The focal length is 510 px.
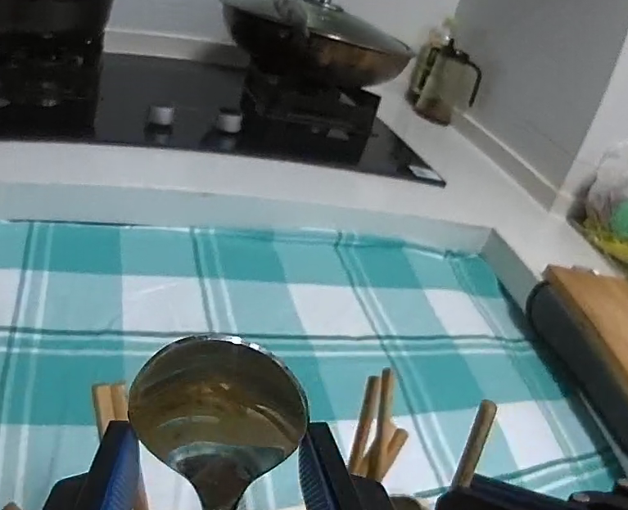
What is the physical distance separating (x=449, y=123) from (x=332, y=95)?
42.6cm

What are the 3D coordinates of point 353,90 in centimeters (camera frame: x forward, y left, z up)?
(77.6, -6.9, 26.1)

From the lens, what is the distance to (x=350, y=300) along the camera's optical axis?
1.763 ft

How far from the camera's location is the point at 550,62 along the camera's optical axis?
0.838 meters

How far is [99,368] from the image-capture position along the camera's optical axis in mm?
360

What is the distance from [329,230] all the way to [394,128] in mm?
406

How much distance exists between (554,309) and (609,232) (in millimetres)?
314

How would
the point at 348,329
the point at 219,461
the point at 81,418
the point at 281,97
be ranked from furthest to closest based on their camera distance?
the point at 281,97 → the point at 348,329 → the point at 81,418 → the point at 219,461

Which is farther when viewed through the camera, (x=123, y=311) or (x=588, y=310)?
(x=588, y=310)

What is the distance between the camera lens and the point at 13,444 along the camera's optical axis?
281 millimetres

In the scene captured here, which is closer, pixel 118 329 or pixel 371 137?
pixel 118 329

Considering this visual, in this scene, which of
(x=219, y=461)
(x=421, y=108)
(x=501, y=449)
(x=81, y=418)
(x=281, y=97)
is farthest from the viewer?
(x=421, y=108)

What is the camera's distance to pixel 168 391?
0.329 feet

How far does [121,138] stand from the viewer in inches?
21.99

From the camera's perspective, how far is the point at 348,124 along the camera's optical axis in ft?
2.595

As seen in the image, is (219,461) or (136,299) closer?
(219,461)

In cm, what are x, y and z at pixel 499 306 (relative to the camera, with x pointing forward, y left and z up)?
(63.6, -24.8, -6.2)

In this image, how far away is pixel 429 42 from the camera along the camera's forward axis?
3.595ft

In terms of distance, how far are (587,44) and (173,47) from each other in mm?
785

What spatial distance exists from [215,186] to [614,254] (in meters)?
0.672

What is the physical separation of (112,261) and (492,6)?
3.155ft

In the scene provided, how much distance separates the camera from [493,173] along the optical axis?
2.955ft

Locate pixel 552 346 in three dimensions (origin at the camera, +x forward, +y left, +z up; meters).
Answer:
(0.562, -0.295, -0.102)
